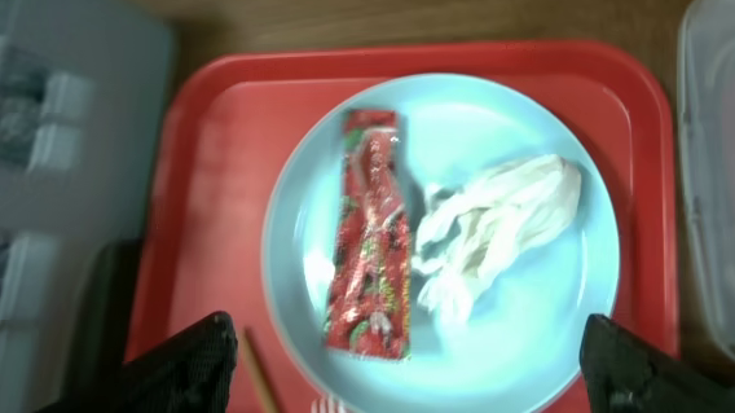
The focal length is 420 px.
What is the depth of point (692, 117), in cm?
20.7
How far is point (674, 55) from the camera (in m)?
0.23
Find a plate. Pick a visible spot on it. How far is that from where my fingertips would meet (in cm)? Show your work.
Where the fingertips would meet: pixel (406, 333), depth ≈ 9.5 cm
Plate: pixel (496, 365), depth ≈ 21.4 cm
Ahead = object depth - fingertip depth = 21.4 - 9.5 = 11.9 cm
Right of the fingertips ≈ 4.6 cm
Down from the fingertips ≈ 6.1 cm
Total distance = √(ahead² + right² + down²) = √(11.9² + 4.6² + 6.1²) = 14.1 cm
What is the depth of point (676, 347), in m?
0.19
